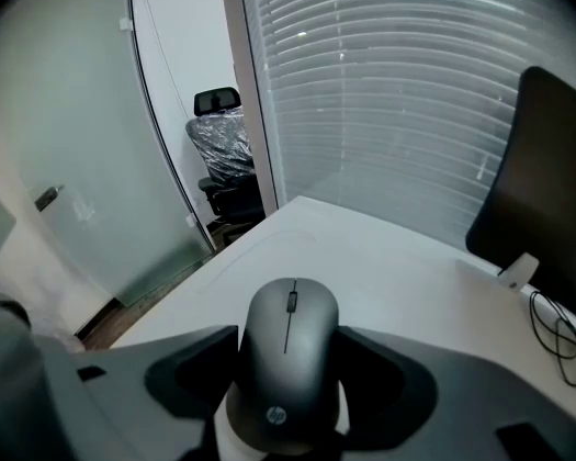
The z-distance from the camera to the surface at (340, 239) is 0.24 m.
The image puts the surface at (142, 261) at a depth of 0.97 m.
The surface at (277, 364) appears at a camera distance of 0.07 m.
The surface at (166, 221) is farther from the camera than the surface at (154, 156) by 0.20 m.
The depth at the surface at (414, 213) is 0.23 m.
